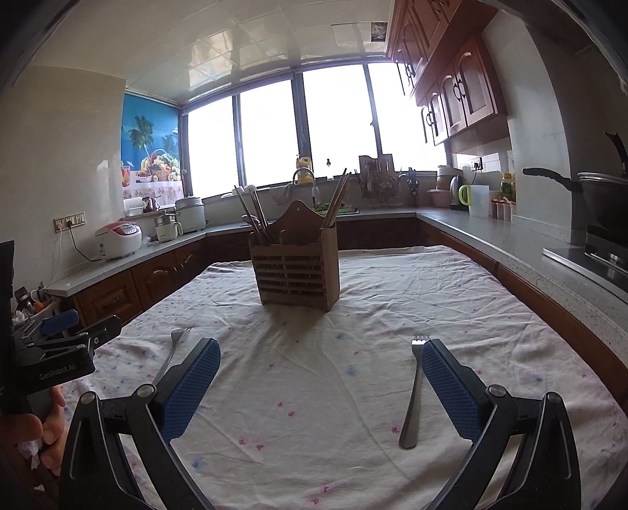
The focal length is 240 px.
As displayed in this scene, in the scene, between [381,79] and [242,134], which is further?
[242,134]

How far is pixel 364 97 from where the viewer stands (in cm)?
179.5

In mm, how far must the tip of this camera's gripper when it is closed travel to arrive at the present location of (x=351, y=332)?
217

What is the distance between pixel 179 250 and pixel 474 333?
1542 millimetres

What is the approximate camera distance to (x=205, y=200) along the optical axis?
88.84 inches

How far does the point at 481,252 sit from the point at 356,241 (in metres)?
0.94

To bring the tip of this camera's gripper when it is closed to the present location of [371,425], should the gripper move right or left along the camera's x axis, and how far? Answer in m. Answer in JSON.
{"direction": "right", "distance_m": 0.045}

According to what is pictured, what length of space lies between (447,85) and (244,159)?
1921 millimetres

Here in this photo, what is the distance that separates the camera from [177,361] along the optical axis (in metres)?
0.29

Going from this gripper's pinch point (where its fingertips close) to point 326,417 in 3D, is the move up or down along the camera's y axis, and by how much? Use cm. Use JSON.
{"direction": "down", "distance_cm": 10.2}

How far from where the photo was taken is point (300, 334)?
0.34m

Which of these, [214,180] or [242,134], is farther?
[214,180]

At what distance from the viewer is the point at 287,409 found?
0.682ft

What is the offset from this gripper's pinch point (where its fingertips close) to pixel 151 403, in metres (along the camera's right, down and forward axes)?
(-0.055, 0.007, -0.074)

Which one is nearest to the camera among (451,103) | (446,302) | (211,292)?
(446,302)

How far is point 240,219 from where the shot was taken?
6.974 feet

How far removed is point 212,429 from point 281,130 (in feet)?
7.80

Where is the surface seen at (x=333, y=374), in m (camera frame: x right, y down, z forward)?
(0.016, 0.119, 0.255)

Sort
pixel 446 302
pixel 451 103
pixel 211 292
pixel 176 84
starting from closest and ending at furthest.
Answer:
pixel 446 302 → pixel 211 292 → pixel 451 103 → pixel 176 84

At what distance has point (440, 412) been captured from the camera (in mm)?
173

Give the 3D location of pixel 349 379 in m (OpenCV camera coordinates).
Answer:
(0.034, 0.120, 0.243)

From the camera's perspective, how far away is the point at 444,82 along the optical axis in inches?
38.50

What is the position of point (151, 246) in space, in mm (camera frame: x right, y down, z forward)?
(-1143, -157, 1357)

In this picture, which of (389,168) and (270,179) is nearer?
(389,168)

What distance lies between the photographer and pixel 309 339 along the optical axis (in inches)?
12.95

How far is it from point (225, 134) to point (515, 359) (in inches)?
105.62

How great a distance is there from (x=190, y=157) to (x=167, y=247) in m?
1.57
